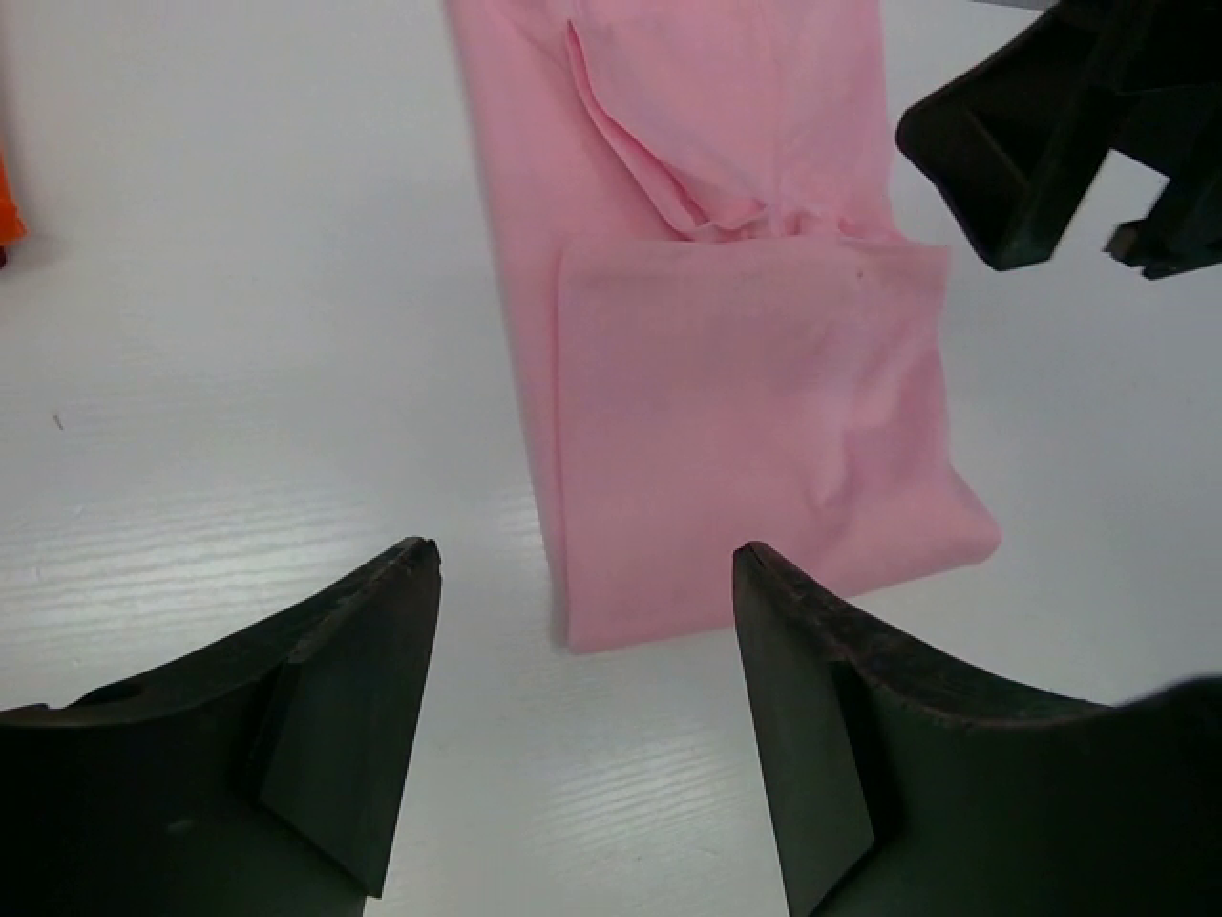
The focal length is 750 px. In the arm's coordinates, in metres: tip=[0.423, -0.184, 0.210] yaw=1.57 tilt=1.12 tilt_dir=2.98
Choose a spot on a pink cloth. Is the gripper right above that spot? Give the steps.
Pink cloth: at (722, 306)
Where the gripper would land: (463, 592)
Gap right in the picture ≈ 0.123 m
Gap up in the picture ≈ 0.145 m
Picture right, in the arm's axes = (cos(yaw), sin(yaw)) = (cos(1.57), sin(1.57)) = (0.001, 1.000)
Picture up, in the arm's axes = (-sin(yaw), cos(yaw)) = (-1.000, 0.001)
Move = gap right * picture right + gap up * picture up = 0.123 * (0.001, 1.000) + 0.145 * (-1.000, 0.001) = (-0.145, 0.123) m
Target = tip + move = (0.423, -0.184) + (-0.145, 0.123) = (0.278, -0.061) m
Distance to move = sqrt((-0.145)^2 + 0.123^2) = 0.190 m
Lined up (within 0.02 m)? 0.190 >= 0.02, so no
